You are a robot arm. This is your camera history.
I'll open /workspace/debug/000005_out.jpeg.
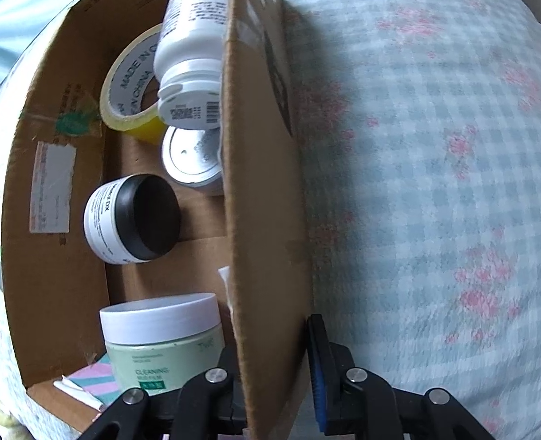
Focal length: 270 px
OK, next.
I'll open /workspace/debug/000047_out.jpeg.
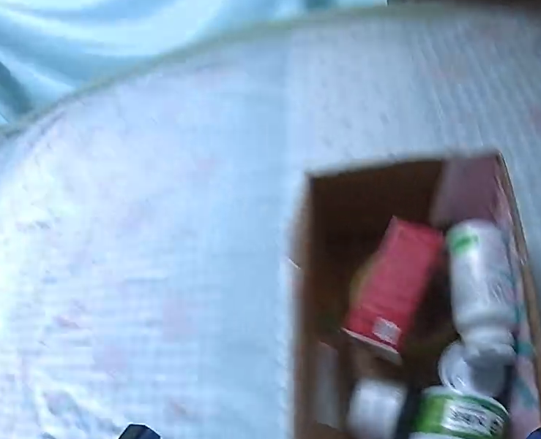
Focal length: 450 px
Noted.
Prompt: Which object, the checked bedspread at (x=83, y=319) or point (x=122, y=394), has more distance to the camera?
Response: checked bedspread at (x=83, y=319)

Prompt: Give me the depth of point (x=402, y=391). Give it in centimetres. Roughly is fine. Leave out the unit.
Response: 24

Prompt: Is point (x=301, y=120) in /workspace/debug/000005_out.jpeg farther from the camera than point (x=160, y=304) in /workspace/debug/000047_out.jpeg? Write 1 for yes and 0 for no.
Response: 0

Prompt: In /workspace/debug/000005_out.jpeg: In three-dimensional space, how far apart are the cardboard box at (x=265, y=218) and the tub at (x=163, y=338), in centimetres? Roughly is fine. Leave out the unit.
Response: 10

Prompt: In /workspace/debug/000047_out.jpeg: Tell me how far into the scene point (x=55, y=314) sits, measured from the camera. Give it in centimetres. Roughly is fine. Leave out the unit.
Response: 43

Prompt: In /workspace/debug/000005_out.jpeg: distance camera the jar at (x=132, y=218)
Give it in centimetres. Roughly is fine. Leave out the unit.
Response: 19

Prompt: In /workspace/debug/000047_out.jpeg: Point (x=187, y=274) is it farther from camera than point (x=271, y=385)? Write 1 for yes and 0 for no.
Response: 1

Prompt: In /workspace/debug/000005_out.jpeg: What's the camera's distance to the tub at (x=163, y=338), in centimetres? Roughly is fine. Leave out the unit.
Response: 15

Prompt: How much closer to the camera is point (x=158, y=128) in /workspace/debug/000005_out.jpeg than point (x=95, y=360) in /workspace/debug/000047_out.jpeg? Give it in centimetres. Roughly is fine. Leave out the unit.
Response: 15

